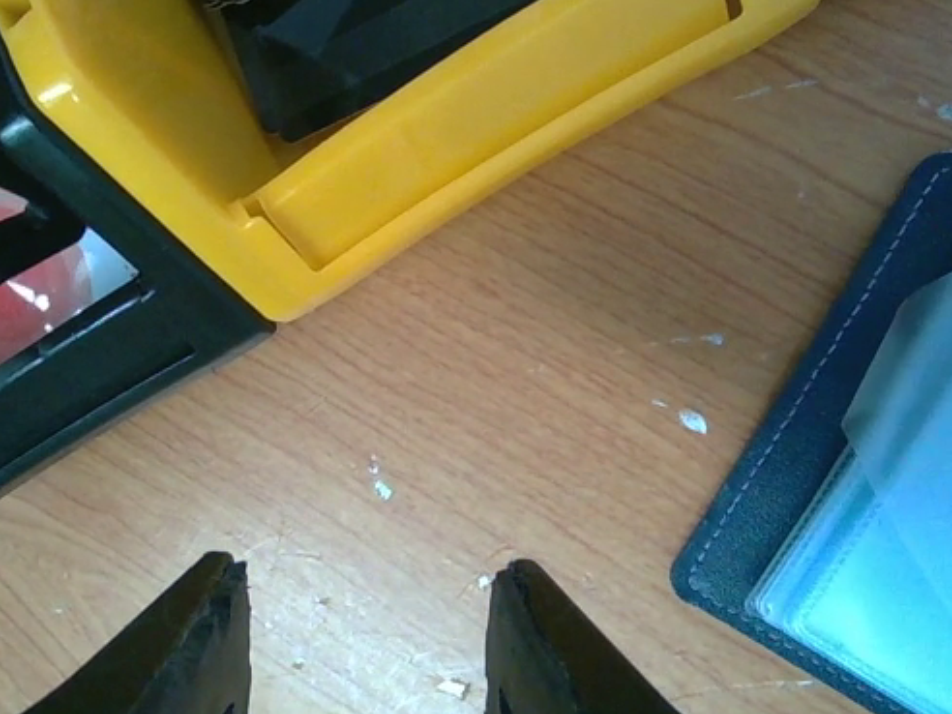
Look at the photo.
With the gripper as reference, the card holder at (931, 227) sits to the right.
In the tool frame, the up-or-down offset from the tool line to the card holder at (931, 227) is 2 cm up.
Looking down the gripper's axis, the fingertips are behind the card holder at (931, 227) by 7 cm.
